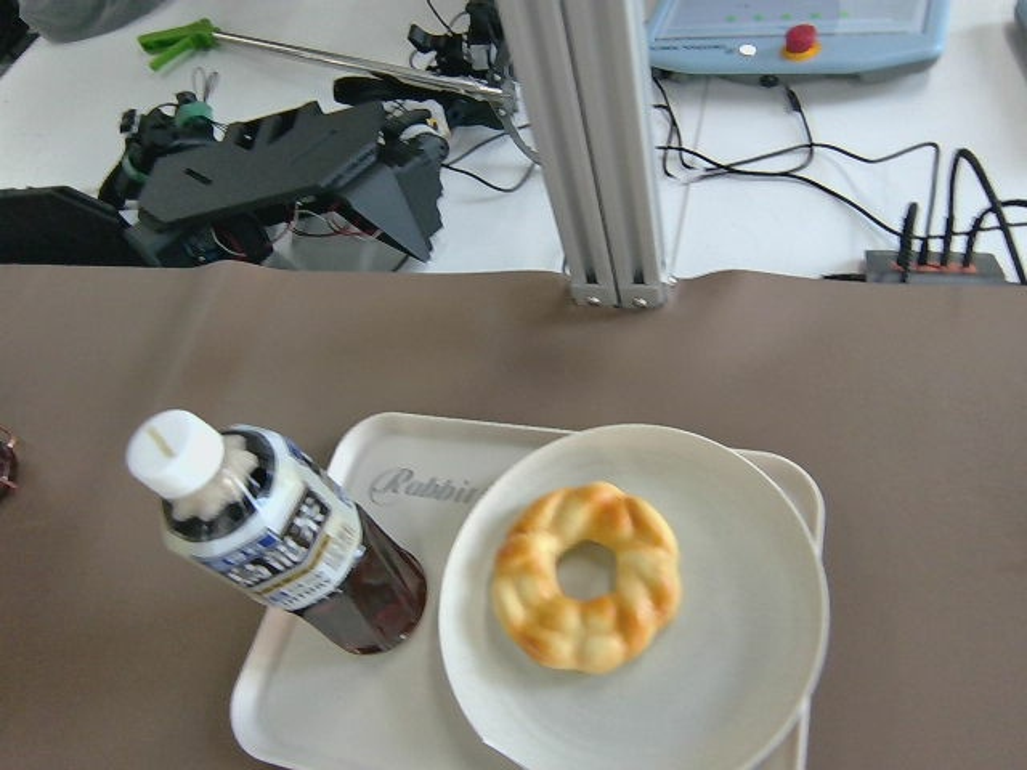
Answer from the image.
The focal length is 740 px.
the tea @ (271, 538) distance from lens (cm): 30
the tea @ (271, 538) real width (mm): 61
